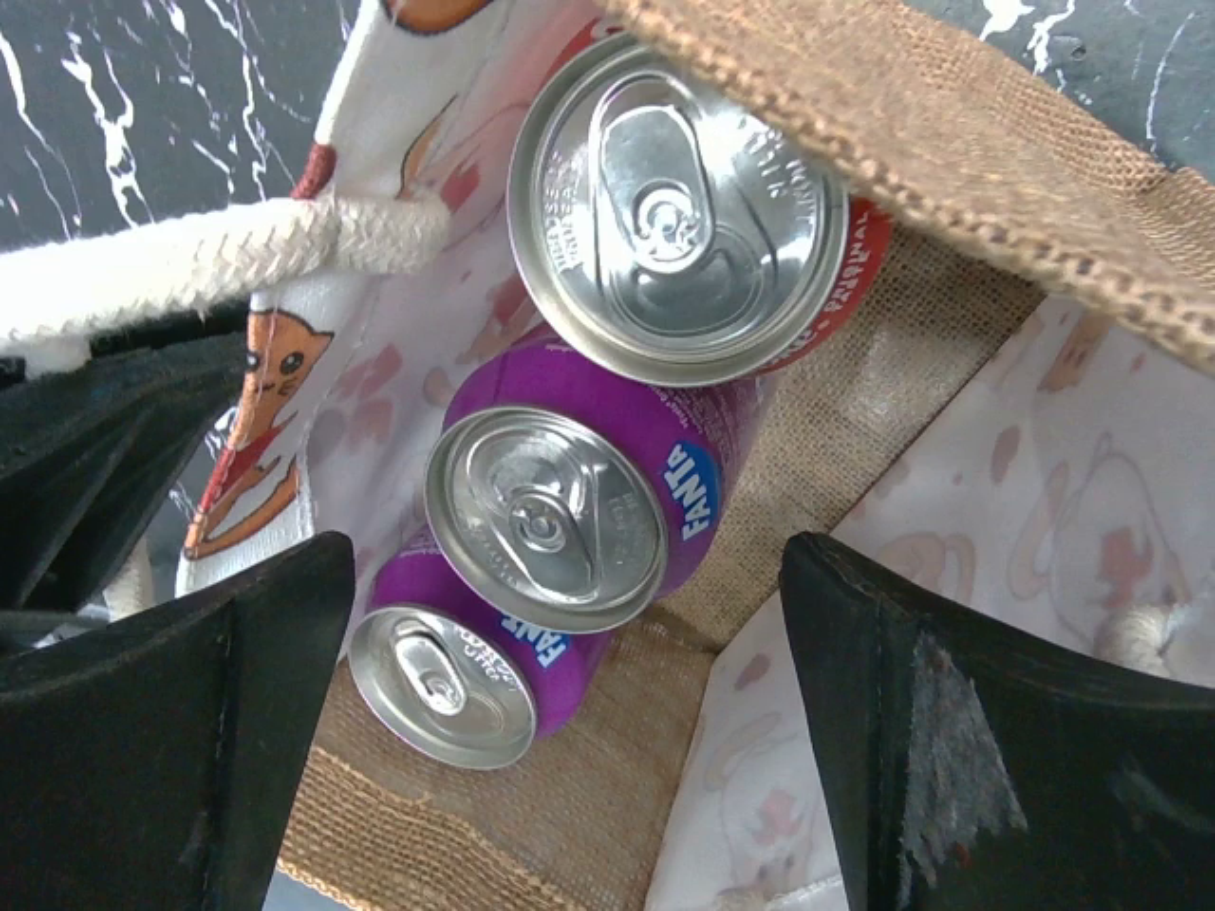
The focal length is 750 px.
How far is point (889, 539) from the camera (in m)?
0.223
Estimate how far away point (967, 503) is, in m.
0.196
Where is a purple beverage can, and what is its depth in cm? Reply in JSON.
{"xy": [462, 678], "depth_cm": 18.5}
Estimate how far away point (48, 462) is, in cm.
14.7
